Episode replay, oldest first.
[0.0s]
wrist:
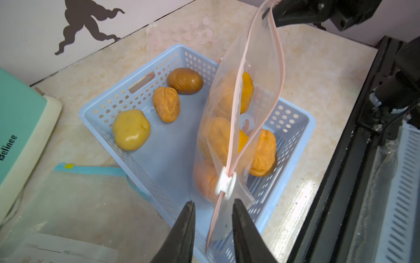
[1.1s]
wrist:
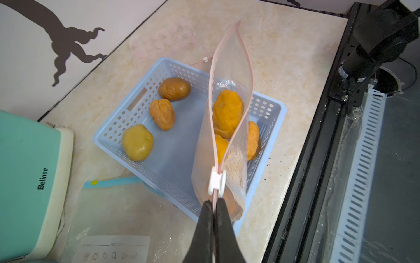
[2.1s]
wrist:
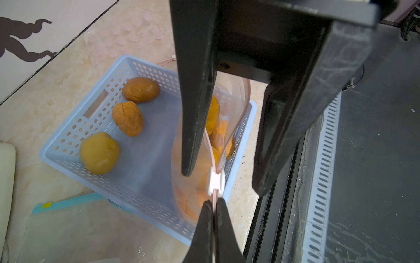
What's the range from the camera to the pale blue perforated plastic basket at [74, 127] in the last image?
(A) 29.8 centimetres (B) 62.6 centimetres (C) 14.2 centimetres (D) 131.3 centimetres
(A) 29.8 centimetres
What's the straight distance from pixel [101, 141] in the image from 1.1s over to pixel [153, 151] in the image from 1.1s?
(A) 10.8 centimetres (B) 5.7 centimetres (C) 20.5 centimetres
(A) 10.8 centimetres
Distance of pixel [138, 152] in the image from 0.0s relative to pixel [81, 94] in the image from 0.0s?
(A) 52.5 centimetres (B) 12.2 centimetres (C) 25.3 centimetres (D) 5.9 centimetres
(C) 25.3 centimetres
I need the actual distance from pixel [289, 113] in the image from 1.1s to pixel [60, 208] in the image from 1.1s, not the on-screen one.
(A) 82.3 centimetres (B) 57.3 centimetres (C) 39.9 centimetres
(B) 57.3 centimetres
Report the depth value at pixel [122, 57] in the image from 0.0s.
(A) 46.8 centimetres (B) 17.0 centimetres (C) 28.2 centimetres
(A) 46.8 centimetres
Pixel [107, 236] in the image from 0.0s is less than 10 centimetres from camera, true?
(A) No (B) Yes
(A) No
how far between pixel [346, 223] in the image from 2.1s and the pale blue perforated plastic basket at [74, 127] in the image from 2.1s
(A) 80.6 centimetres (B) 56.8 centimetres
(B) 56.8 centimetres
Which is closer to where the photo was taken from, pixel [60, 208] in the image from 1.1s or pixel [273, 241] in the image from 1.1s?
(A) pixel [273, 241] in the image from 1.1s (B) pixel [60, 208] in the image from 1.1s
(A) pixel [273, 241] in the image from 1.1s
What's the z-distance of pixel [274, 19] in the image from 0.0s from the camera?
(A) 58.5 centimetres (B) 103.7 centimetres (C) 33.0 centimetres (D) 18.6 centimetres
(D) 18.6 centimetres
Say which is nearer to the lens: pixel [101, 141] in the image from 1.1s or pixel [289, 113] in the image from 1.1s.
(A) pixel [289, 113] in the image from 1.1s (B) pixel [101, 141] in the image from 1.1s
(B) pixel [101, 141] in the image from 1.1s
